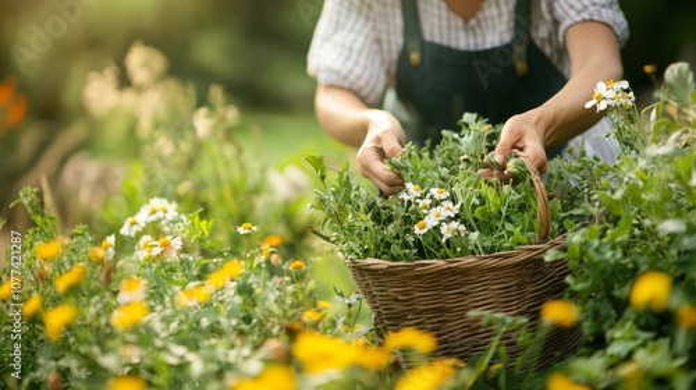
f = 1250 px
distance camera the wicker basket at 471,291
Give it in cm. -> 162.1 cm
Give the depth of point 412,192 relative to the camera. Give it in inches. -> 65.8 in
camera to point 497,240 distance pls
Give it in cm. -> 165.5 cm
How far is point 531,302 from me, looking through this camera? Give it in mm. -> 1646 mm
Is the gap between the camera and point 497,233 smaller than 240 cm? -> Yes
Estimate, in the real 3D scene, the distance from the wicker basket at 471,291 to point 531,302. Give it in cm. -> 8.7 cm
